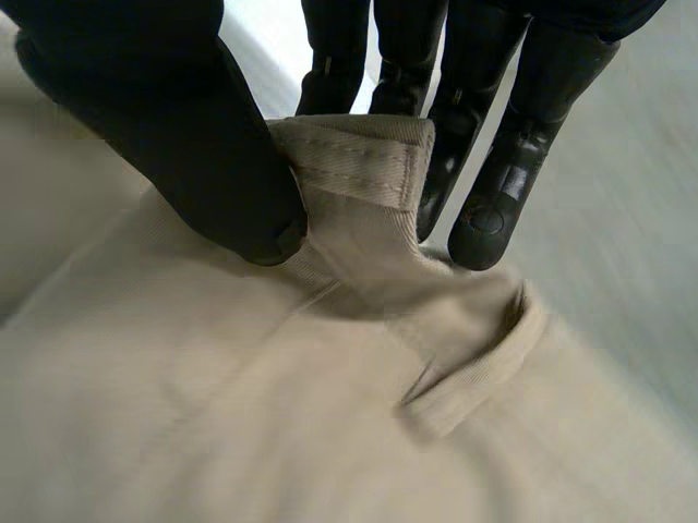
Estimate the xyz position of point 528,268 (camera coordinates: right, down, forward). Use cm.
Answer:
(28.8, 1.7, 67.5)

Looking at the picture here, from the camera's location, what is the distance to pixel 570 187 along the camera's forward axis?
685mm

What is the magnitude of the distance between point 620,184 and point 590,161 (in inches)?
2.40

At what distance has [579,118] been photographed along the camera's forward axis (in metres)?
0.719

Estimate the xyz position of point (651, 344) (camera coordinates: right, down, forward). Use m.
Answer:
(0.400, 0.114, 0.556)

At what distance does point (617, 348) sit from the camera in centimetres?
57.5

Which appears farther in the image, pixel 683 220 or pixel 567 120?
pixel 567 120

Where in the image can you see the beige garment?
(360, 163)

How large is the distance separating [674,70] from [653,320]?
0.404 meters

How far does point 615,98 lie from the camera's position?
27.45 inches

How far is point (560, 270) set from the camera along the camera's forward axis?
64.9cm

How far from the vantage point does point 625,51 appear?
71.9 centimetres

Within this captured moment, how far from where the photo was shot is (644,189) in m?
0.626

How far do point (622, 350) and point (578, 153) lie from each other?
1.057 feet

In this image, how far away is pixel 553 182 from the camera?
2.305ft

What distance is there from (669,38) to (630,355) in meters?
0.519
